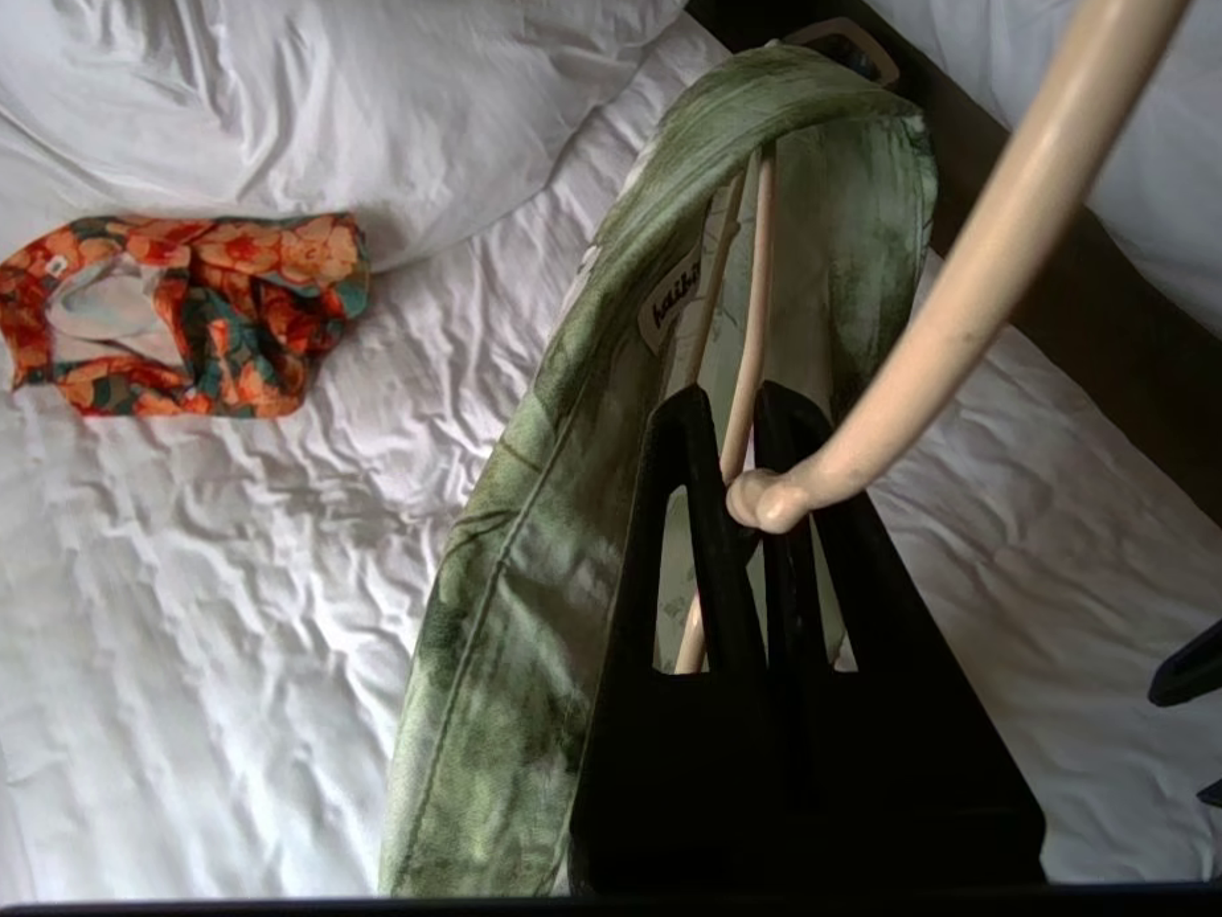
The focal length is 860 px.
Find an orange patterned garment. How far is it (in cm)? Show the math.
Location: (176, 312)
Endpoints: (177, 218), (178, 414)
Span in pixels = sqrt((178 - 177)**2 + (414 - 218)**2) = 196 px
Actual span ~ 22.7 cm
Distance from the camera = focal length * actual span / span in pixels = 860 * 22.7 / 196 = 99.6 cm
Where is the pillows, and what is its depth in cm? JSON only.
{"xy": [250, 82], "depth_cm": 93.6}
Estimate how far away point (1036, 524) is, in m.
0.854
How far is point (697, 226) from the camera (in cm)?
16.9
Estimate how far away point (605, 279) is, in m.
0.156
